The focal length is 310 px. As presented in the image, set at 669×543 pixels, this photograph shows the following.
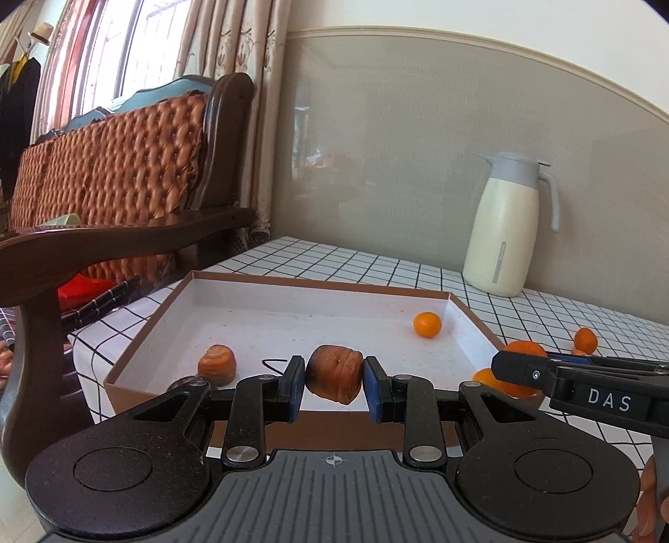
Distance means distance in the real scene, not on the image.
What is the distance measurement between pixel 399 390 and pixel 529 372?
8.9 cm

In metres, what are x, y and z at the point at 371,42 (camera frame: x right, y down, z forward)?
(0.088, -0.588, 0.571)

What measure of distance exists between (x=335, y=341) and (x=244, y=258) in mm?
304

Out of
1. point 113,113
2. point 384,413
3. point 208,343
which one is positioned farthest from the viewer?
point 113,113

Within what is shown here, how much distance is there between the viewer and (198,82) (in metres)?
0.616

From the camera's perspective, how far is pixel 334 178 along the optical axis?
0.711 m

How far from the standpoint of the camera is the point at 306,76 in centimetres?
64.6

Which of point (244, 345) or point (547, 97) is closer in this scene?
point (244, 345)

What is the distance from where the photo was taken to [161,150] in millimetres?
603

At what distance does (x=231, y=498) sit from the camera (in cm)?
4.6

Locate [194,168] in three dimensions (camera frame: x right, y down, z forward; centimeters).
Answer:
(-30.2, -25.9, 59.0)

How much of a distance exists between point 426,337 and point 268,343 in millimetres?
184

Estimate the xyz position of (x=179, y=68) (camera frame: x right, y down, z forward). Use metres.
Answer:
(-0.439, -0.624, 0.638)

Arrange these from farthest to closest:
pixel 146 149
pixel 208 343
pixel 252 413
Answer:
pixel 146 149 → pixel 208 343 → pixel 252 413

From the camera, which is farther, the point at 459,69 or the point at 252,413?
the point at 459,69

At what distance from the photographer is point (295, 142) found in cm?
71.2

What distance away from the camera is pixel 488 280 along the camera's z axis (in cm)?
53.4

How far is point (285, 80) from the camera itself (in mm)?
663

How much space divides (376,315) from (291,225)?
468 mm

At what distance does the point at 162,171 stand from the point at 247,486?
735 mm

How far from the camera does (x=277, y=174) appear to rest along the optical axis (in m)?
0.751

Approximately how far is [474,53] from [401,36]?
175mm

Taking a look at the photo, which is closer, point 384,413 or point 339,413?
point 384,413
